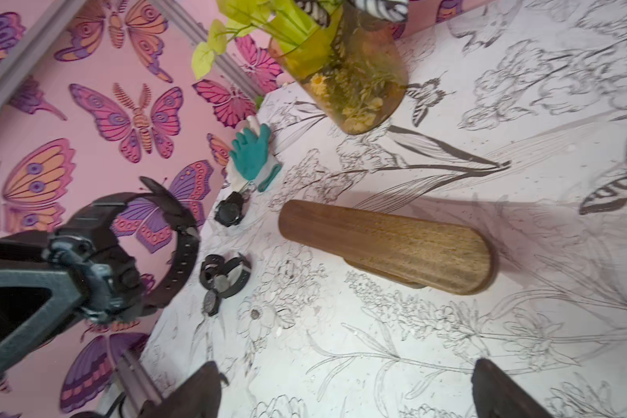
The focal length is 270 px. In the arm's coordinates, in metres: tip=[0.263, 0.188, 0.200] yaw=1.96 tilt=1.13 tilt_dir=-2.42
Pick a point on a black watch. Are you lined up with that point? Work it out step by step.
Black watch: at (83, 247)
Spot straight below the gripper: (473, 395)
Gap right in the image ≈ -0.121 m
Gap up in the image ≈ 0.055 m
Image right, in the arm's axes = (cos(yaw), sin(yaw)) = (cos(1.96), sin(1.96)) = (-0.379, 0.925)
Image up, in the arm's axes = (-sin(yaw), cos(yaw)) = (-0.925, -0.379)
Move = gap right * image right + gap up * image up = -0.121 * (-0.379, 0.925) + 0.055 * (-0.925, -0.379) = (-0.005, -0.133) m
Goal = tip + move = (0.263, 0.188) + (-0.005, -0.133) = (0.258, 0.055) m
Distance to move = sqrt((-0.005)^2 + (-0.133)^2) = 0.133 m
Lined up (within 0.02 m)? 0.133 >= 0.02, so no
